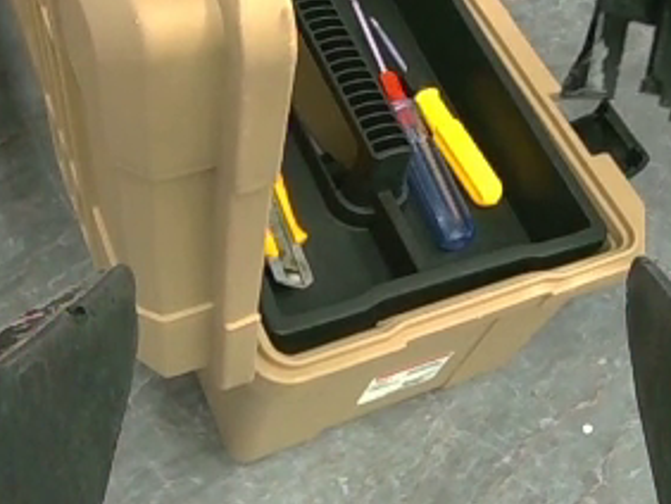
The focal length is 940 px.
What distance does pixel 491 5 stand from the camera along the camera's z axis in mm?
575

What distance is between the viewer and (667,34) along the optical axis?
0.552m

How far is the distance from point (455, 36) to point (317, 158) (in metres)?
0.125

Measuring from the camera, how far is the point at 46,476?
11.4cm

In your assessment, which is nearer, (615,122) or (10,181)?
(615,122)

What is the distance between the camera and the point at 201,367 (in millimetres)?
378

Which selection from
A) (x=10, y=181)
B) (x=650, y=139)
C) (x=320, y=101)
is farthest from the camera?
(x=650, y=139)

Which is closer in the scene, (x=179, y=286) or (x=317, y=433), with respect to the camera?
(x=179, y=286)

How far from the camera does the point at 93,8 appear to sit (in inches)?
8.63

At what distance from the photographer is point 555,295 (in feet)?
1.574

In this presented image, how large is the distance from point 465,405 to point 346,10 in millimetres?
271

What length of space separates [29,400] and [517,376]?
0.562 meters

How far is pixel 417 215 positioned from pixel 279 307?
0.108m

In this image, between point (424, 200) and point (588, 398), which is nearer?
point (424, 200)

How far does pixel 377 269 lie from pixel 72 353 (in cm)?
39.4

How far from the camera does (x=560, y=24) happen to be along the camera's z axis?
33.64 inches

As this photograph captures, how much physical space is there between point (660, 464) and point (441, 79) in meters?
0.481

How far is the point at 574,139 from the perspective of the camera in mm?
528

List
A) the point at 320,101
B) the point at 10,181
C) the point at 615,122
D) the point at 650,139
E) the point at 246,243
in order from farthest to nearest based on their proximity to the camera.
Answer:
the point at 650,139, the point at 10,181, the point at 615,122, the point at 320,101, the point at 246,243

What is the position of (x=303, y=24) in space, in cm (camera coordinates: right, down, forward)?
(-1.8, -13.0, 52.3)

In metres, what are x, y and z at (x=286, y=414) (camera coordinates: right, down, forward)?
(-0.025, 0.084, 0.501)

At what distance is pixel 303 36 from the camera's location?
526 millimetres

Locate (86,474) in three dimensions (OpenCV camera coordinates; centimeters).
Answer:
(-3.3, 2.9, 13.0)
